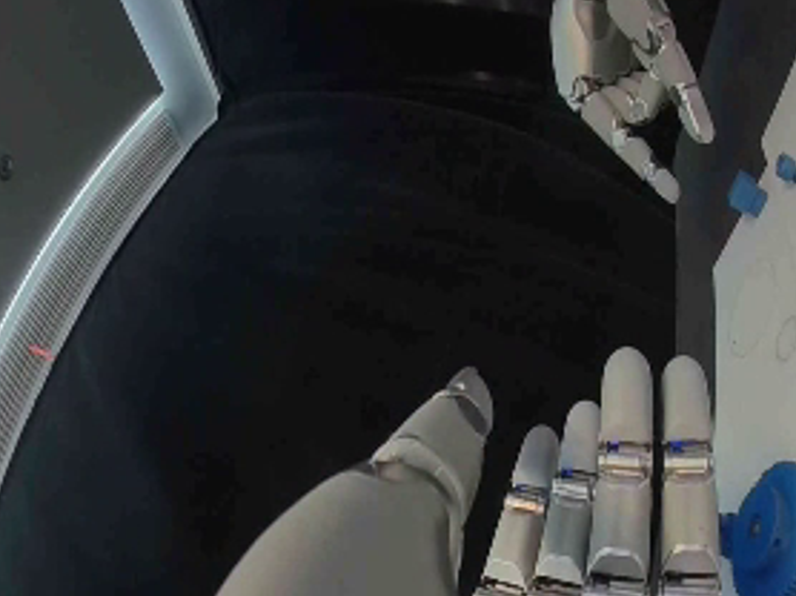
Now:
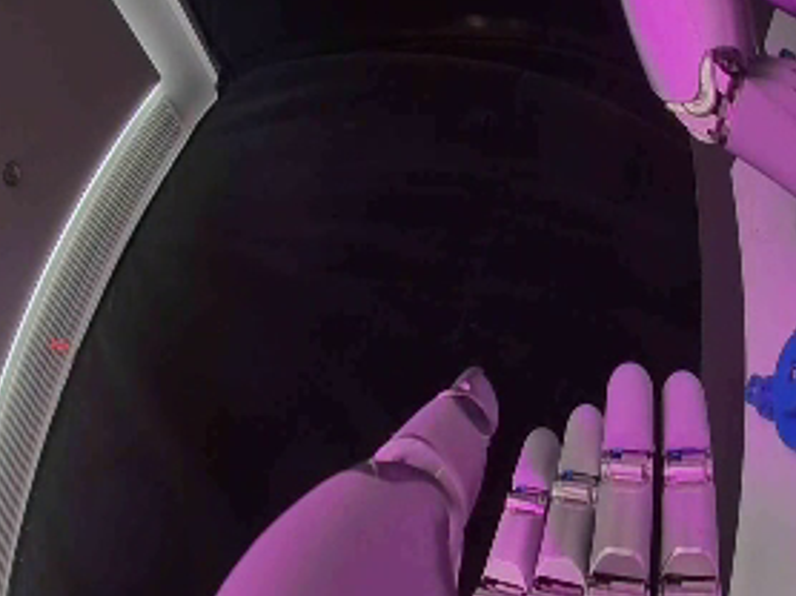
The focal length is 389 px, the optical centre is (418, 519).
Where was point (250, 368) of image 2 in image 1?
[222, 406]
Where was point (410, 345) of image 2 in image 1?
[382, 404]
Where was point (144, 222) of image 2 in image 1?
[135, 235]
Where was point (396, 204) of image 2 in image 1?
[381, 256]
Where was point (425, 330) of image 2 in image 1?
[398, 391]
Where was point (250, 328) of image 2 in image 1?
[226, 364]
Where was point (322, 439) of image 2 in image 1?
[287, 491]
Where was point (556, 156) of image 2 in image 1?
[546, 222]
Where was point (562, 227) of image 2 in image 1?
[545, 297]
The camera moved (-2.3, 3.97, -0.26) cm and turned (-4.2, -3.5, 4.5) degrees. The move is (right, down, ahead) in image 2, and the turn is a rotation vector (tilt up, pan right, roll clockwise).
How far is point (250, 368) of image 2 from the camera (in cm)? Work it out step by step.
Same point in image 1: (222, 406)
Lens distortion: too large to triangulate
Depth ≈ 70.2 cm
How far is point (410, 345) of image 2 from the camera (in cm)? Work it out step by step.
Same point in image 1: (382, 404)
Lens distortion: too large to triangulate
Depth ≈ 65.5 cm
